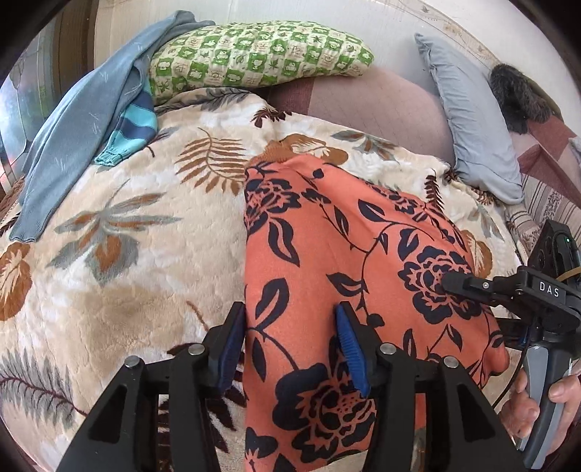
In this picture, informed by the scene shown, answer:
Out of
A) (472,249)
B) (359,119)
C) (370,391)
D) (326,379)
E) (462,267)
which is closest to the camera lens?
(370,391)

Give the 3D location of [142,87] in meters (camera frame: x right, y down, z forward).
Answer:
(-0.272, -0.299, 0.258)

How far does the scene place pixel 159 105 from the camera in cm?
33.1

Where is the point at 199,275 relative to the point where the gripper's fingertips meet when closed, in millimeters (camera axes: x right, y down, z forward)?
(-76, -13, 46)

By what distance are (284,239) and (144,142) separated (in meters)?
0.318

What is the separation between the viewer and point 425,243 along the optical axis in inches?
6.16

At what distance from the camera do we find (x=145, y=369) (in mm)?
62

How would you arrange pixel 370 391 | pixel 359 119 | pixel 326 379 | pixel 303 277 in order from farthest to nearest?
pixel 359 119
pixel 303 277
pixel 326 379
pixel 370 391

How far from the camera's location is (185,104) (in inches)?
13.99

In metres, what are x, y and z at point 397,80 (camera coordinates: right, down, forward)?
(0.302, -0.476, 0.433)

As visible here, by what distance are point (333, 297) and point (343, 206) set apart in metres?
0.090

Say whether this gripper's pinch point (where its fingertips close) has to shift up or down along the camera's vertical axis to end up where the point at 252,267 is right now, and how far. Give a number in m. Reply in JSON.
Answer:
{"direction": "up", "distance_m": 0.025}

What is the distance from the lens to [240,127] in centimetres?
34.4

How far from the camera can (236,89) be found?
366mm

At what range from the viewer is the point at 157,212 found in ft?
0.667

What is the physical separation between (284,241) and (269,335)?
0.175 ft

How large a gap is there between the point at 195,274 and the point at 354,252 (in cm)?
12.8

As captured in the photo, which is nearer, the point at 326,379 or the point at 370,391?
the point at 370,391

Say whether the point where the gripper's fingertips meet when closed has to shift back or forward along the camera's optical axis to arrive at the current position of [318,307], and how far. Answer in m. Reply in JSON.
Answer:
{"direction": "back", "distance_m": 0.026}

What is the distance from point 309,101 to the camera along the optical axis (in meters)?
0.444

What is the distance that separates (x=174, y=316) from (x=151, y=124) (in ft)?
1.129

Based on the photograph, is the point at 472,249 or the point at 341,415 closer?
the point at 341,415

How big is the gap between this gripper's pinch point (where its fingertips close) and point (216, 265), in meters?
0.087

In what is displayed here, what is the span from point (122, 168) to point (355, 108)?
50.5 centimetres

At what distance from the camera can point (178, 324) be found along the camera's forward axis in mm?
144

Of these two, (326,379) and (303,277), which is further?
(303,277)

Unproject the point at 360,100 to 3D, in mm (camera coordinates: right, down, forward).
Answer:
(171, -363, 434)
